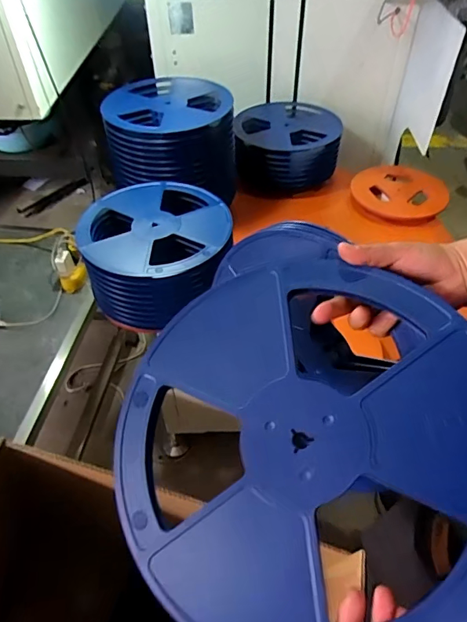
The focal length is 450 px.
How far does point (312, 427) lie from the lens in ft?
1.179

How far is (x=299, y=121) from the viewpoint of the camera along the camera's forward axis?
126.9cm

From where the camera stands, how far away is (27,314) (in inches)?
40.88

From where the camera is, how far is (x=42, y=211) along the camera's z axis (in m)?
1.929

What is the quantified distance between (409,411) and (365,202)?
3.270ft

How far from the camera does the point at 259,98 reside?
161.0 cm

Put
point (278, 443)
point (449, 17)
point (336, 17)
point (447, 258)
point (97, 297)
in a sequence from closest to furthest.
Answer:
point (278, 443) < point (447, 258) < point (97, 297) < point (449, 17) < point (336, 17)

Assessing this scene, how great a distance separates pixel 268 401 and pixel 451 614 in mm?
193

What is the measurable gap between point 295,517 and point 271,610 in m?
0.068

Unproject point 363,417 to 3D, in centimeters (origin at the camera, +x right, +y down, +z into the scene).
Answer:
(10.4, 8.5, 35.2)

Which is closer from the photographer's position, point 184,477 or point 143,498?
point 143,498

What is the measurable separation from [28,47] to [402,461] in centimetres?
101.1

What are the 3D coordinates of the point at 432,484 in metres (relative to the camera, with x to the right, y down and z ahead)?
(0.145, 0.126, 0.318)

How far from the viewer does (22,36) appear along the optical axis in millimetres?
892

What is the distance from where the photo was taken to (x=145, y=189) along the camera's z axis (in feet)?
3.313

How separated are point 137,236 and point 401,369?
0.663 m

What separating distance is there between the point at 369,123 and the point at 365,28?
294mm

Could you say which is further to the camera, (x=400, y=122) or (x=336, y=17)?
(x=400, y=122)

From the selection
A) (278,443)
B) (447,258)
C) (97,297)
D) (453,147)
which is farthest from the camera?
(453,147)

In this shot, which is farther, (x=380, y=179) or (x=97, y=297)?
(x=380, y=179)

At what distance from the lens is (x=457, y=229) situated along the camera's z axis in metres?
1.918

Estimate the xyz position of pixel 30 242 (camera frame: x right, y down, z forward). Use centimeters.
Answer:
(-54.1, -18.1, 120.2)

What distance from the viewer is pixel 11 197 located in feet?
6.584
